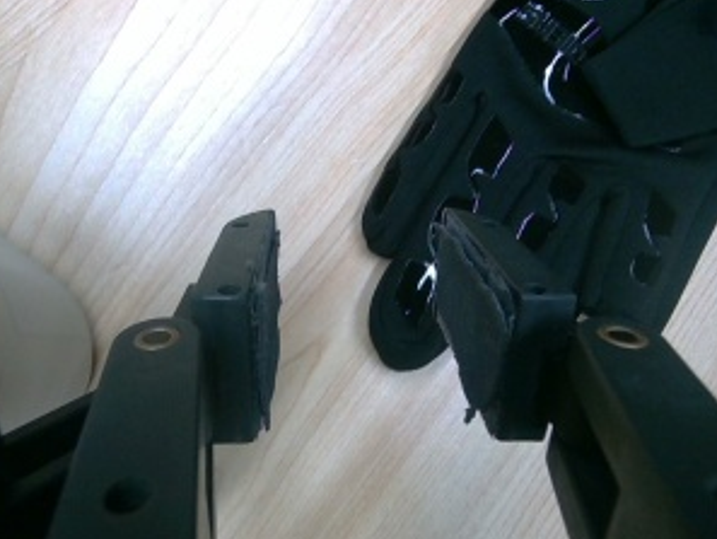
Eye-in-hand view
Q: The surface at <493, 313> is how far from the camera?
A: 84 mm
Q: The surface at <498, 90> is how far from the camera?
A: 164 mm
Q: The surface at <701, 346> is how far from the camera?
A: 174 mm
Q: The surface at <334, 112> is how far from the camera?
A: 171 mm
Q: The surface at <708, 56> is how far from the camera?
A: 171 mm
